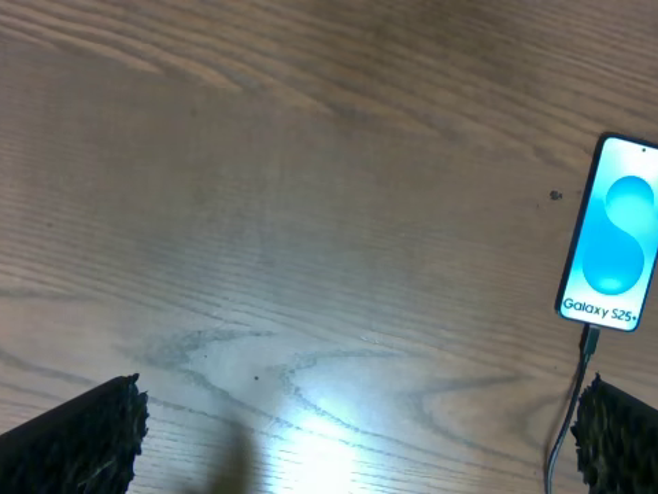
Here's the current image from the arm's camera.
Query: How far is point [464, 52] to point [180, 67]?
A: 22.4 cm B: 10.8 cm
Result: A: 22.4 cm
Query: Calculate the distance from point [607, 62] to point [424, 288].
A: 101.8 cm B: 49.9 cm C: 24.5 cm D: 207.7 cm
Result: C: 24.5 cm
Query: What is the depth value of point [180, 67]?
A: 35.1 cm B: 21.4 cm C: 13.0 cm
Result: A: 35.1 cm
